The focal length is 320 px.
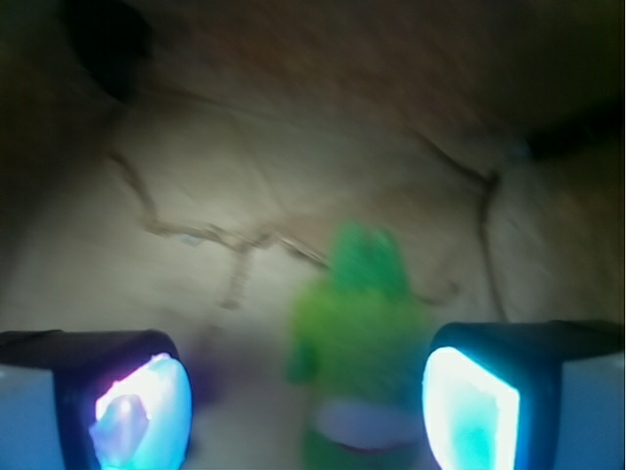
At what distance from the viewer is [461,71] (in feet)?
0.32

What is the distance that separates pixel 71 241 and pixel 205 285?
2.13 inches

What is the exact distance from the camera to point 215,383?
110 millimetres

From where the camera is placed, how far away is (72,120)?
11.8cm

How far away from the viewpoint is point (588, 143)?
87mm

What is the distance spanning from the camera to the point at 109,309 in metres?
0.11

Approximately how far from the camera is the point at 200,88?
0.13 m

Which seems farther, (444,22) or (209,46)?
(209,46)

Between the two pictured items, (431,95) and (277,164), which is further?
(277,164)

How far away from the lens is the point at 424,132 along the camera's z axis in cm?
12.1

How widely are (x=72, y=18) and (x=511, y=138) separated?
0.477 ft

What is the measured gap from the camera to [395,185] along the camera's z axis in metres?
0.13

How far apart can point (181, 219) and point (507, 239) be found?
0.12 metres

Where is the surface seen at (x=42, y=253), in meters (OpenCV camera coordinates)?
(-0.096, 0.005, 0.115)

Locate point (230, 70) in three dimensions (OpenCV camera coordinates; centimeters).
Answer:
(-2.5, -6.3, 11.9)

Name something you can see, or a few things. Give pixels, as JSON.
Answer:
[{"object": "green animal", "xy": [358, 338]}]

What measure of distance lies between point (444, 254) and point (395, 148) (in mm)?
46
